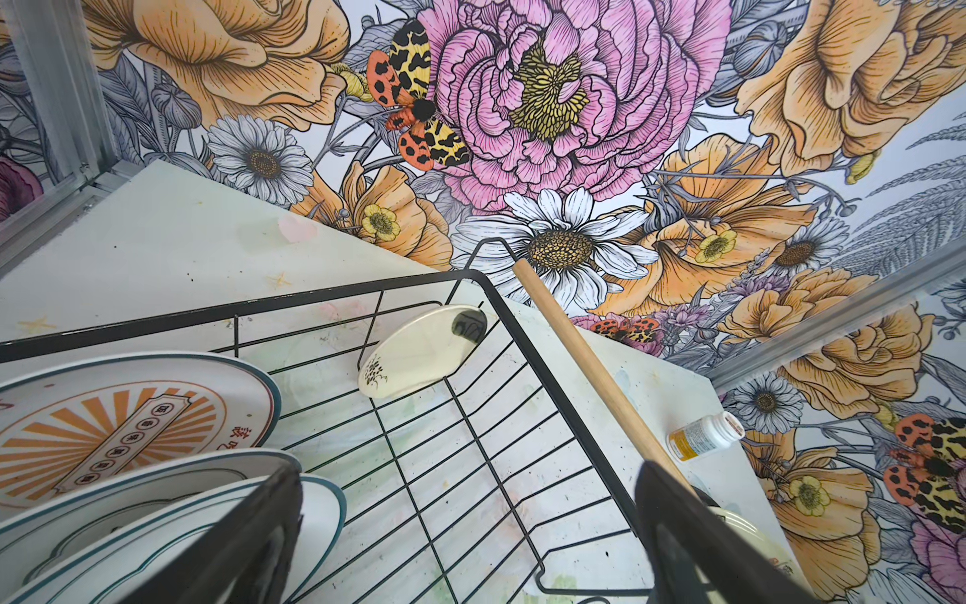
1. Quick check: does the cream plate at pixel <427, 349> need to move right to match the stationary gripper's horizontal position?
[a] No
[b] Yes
b
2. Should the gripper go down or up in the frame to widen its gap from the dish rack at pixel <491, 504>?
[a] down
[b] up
b
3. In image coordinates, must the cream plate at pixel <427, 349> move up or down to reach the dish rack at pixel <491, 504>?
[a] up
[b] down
b
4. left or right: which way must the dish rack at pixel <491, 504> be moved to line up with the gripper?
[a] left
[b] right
a
